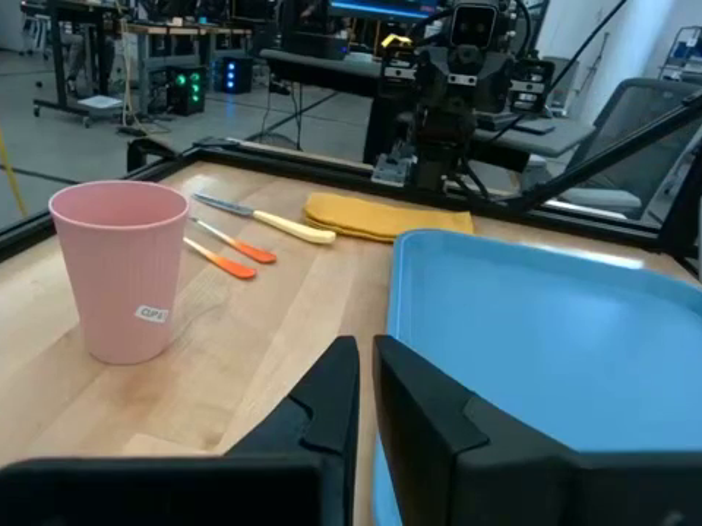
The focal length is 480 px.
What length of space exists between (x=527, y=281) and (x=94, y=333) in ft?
1.458

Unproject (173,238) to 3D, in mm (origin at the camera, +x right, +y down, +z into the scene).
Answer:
(-112, -15, 290)

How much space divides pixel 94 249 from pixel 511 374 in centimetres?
31.6

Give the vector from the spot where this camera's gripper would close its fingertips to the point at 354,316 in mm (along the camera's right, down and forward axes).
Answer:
(1, 27, 310)

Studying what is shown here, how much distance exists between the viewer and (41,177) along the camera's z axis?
264.7 cm

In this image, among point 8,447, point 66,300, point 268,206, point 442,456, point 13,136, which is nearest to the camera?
point 442,456

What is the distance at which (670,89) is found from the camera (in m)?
1.690

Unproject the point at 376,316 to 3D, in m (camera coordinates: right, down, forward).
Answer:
(0.022, 0.048, 0.427)

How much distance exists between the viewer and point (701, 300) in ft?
1.804

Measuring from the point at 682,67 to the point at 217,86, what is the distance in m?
4.424

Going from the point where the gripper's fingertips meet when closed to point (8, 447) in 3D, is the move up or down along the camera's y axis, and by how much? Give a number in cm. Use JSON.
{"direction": "down", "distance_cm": 8.0}

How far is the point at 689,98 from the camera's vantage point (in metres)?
0.638

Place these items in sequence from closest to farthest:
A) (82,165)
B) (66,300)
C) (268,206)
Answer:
1. (66,300)
2. (268,206)
3. (82,165)

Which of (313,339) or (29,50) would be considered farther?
(29,50)

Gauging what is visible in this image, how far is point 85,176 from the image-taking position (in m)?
2.775

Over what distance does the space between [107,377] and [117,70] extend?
4521 millimetres

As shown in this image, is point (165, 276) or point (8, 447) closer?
point (8, 447)

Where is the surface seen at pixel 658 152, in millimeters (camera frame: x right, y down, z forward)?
(1009, -363, 1629)

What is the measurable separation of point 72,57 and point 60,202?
4297 mm

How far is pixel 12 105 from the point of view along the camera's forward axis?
386.5 centimetres

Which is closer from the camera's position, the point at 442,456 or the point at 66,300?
the point at 442,456

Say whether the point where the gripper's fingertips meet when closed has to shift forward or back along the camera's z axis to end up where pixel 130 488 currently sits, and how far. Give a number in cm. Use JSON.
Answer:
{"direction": "back", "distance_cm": 7.6}

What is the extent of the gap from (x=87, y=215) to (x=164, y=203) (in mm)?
50

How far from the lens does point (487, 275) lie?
1.779 ft

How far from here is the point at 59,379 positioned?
0.954ft

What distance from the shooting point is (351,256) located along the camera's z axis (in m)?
0.528

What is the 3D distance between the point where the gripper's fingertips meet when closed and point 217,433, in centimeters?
20.5
